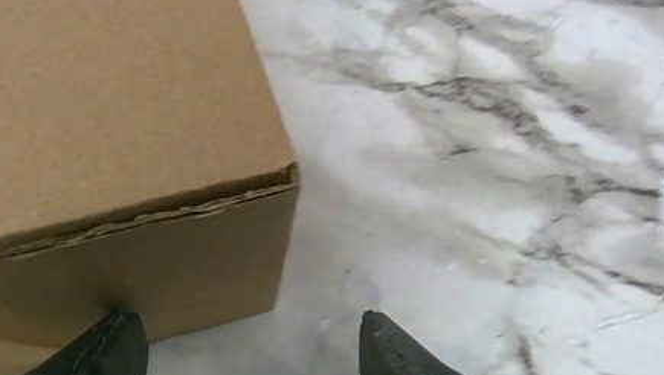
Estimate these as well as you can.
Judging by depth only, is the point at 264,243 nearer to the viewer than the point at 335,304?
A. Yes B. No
A
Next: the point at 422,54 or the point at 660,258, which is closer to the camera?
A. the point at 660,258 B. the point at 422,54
A
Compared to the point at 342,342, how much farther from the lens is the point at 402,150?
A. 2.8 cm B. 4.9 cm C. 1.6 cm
A
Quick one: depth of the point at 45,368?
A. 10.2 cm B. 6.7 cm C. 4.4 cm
A
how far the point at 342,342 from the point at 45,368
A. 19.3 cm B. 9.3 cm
B
